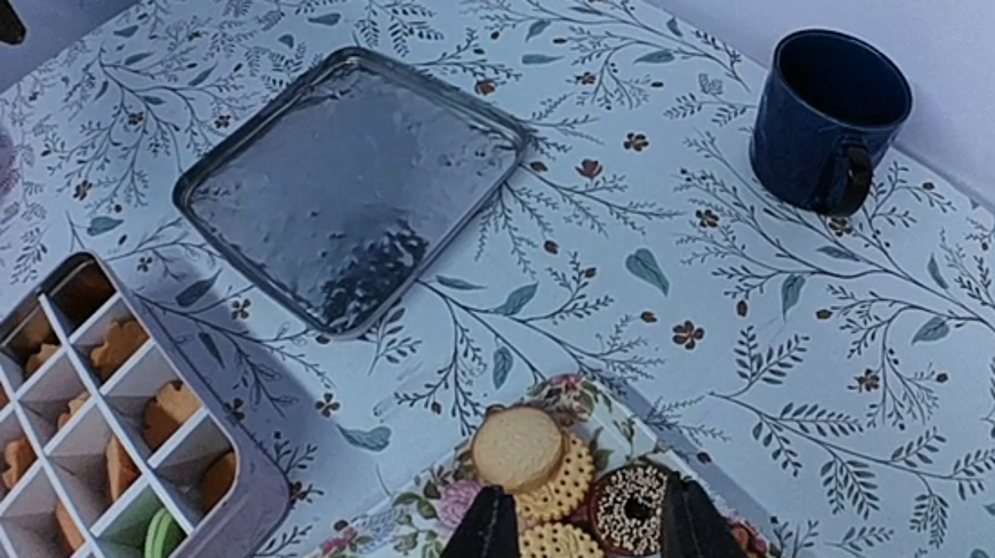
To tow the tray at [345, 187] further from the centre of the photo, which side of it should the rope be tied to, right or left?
Left
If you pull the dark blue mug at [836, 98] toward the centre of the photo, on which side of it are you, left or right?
Left
